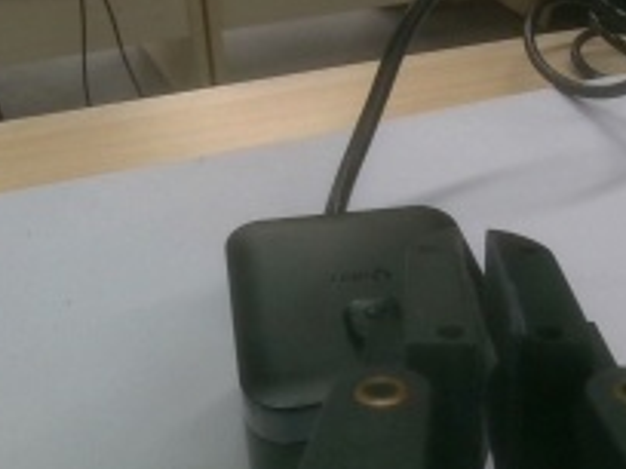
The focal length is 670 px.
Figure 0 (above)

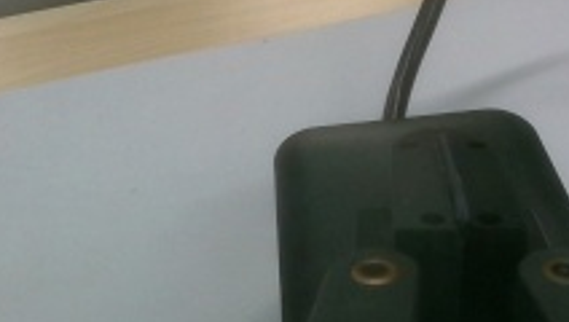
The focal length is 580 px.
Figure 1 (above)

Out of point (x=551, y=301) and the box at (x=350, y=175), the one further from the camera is the box at (x=350, y=175).
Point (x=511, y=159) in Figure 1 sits 10.4cm from the camera.
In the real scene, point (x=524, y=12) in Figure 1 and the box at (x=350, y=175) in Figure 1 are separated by 19.8cm, point to point.
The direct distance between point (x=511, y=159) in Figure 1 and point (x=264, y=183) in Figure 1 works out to 11.2cm.
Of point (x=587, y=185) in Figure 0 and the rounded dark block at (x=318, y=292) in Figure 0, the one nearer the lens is the rounded dark block at (x=318, y=292) in Figure 0.
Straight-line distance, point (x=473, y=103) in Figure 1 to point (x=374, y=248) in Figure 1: 15.6cm.
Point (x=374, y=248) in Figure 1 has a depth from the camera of 7.8cm.
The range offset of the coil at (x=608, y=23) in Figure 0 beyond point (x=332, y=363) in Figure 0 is 25.7cm.
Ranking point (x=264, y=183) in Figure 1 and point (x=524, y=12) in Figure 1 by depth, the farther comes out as point (x=524, y=12) in Figure 1.
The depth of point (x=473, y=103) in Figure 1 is 21.8cm.
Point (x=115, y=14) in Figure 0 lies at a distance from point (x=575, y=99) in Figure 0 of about 117.9cm.
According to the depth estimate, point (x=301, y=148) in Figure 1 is 13.0cm from the camera.
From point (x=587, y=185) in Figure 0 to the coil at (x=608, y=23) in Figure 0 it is 16.8cm.
